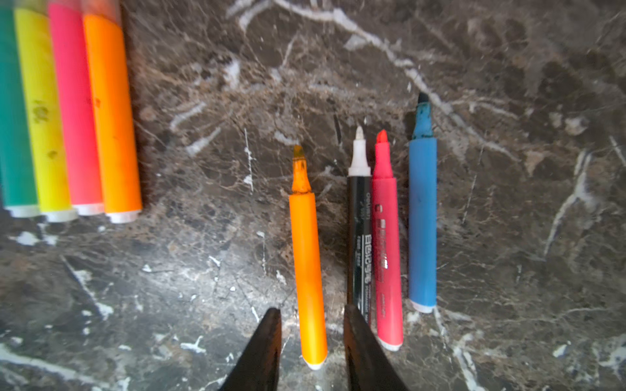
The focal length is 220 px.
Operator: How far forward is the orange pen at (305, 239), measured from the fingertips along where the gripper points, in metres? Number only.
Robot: 0.035
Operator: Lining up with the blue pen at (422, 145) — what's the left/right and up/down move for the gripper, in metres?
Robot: 0.063 right, 0.055 up
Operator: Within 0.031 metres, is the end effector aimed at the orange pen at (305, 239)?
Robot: Yes.
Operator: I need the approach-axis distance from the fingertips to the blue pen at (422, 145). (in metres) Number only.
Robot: 0.063
